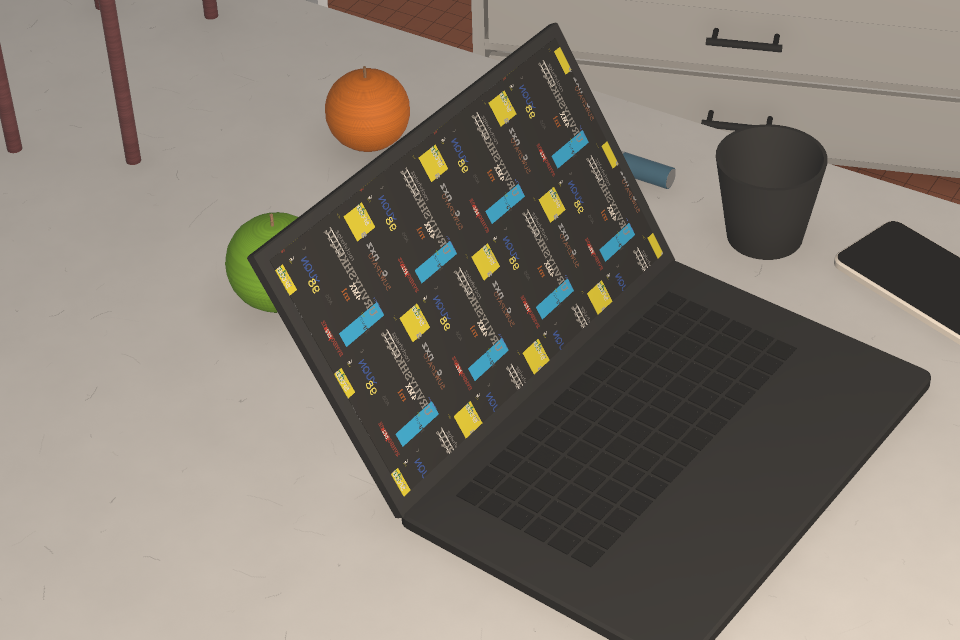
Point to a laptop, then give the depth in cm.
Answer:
(570,365), 148.1 cm

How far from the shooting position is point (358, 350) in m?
1.36

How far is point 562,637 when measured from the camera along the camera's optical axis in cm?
130.4

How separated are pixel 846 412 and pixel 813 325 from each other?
3.71 inches

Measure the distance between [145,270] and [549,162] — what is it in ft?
1.11

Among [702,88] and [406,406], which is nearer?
[406,406]

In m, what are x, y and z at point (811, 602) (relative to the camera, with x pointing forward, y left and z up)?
(1.321, -0.214, -0.183)

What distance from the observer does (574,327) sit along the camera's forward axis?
1492 millimetres

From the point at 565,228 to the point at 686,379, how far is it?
14.2cm

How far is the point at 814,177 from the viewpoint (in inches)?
60.47

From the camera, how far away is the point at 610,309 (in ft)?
4.99

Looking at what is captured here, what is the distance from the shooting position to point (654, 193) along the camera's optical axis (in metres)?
1.65

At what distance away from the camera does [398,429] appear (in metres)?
1.38

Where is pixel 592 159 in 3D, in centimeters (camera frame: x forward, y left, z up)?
(152.0, -8.4, 12.0)

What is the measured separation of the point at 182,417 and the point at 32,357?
0.450 ft

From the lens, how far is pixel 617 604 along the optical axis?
130.8cm

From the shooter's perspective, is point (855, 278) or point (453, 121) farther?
point (855, 278)

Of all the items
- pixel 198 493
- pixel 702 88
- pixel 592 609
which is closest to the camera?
pixel 592 609
